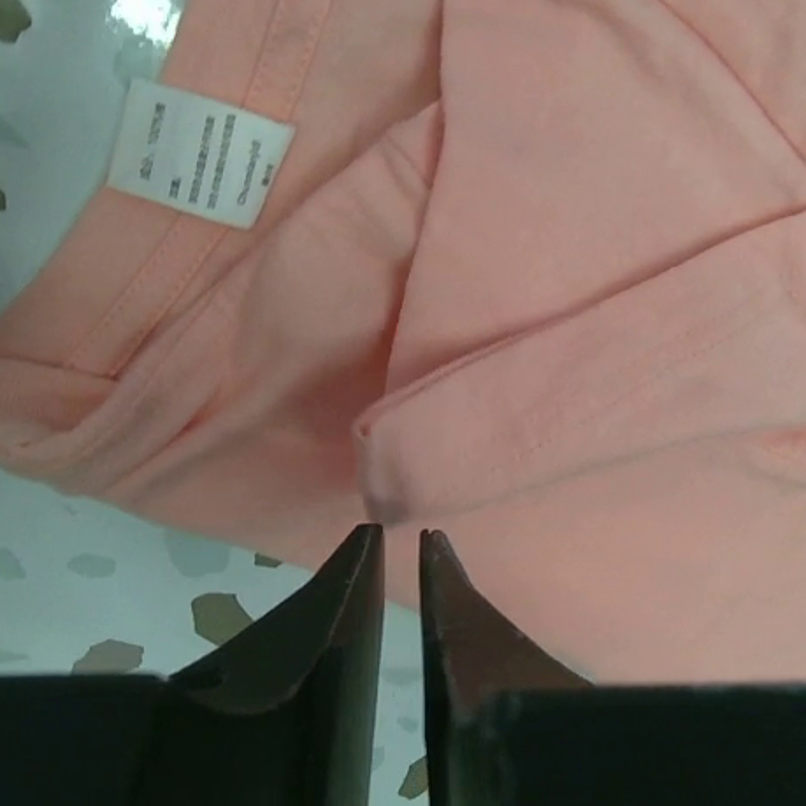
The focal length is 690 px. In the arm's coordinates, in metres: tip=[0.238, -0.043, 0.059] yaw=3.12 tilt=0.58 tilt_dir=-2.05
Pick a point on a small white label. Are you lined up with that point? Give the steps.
Small white label: pixel (202, 157)
Where the gripper would land: (379, 500)
Error right in the picture ≈ -0.034 m
Error up in the picture ≈ 0.079 m
Picture right, in the arm's axes = (cos(yaw), sin(yaw)) = (cos(3.12), sin(3.12)) = (-1.000, 0.022)
Picture up, in the arm's axes = (-sin(yaw), cos(yaw)) = (-0.022, -1.000)
Move = error right × picture right + error up × picture up = -0.034 × (-1.000, 0.022) + 0.079 × (-0.022, -1.000) = (0.032, -0.080) m
Target = tip + move = (0.238, -0.043) + (0.032, -0.080) = (0.270, -0.123) m
Distance to move = √(0.032² + (-0.080)²) = 0.086 m
Lined up (within 0.02 m)? 0.086 ≥ 0.02, so no
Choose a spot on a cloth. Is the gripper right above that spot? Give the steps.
Cloth: pixel (599, 294)
Where the gripper would land: (379, 500)
Error right in the picture ≈ 0.067 m
Error up in the picture ≈ 0.045 m
Picture right, in the arm's axes = (cos(yaw), sin(yaw)) = (cos(3.12), sin(3.12)) = (-1.000, 0.022)
Picture up, in the arm's axes = (-sin(yaw), cos(yaw)) = (-0.022, -1.000)
Move = error right × picture right + error up × picture up = 0.067 × (-1.000, 0.022) + 0.045 × (-0.022, -1.000) = (-0.068, -0.044) m
Target = tip + move = (0.238, -0.043) + (-0.068, -0.044) = (0.170, -0.087) m
Distance to move = √((-0.068)² + (-0.044)²) = 0.081 m
Lined up (within 0.02 m)? 0.081 ≥ 0.02, so no
